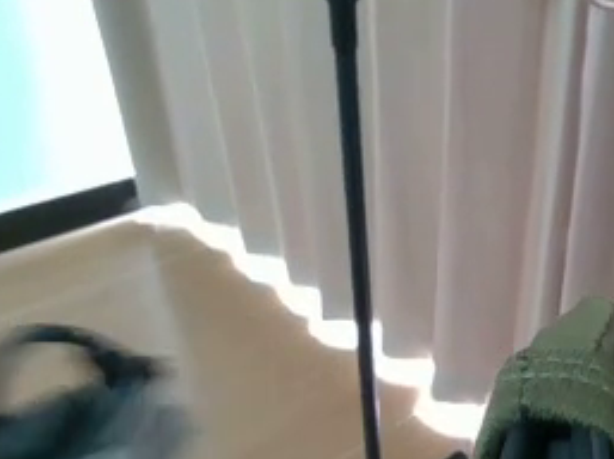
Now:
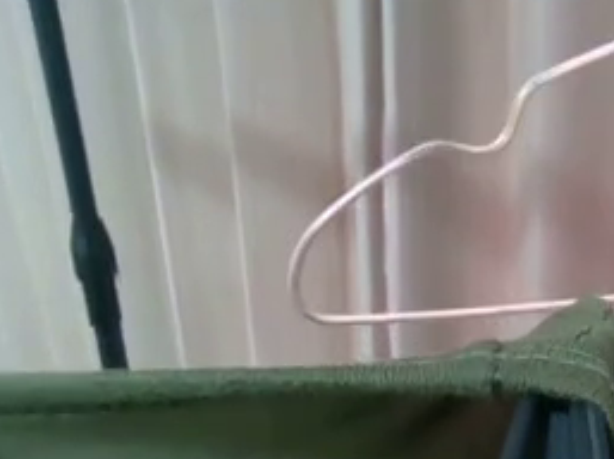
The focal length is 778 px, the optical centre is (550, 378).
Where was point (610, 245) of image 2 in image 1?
out of view
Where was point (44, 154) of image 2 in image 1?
out of view
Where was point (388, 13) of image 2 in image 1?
out of view
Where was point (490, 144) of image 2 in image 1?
out of view
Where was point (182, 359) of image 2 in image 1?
[381, 109]
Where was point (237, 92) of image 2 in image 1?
out of view
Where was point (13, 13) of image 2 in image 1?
out of view
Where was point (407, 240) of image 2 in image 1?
out of view
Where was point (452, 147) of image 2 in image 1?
out of view
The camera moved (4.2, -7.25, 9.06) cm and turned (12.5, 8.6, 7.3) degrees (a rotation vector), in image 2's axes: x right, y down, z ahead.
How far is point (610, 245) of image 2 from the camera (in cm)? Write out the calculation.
Match in image 1: out of view, so can't triangulate
Depth ~ 68.6 cm
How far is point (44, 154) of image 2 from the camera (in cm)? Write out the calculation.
Match in image 1: out of view, so can't triangulate
Depth ~ 92.1 cm
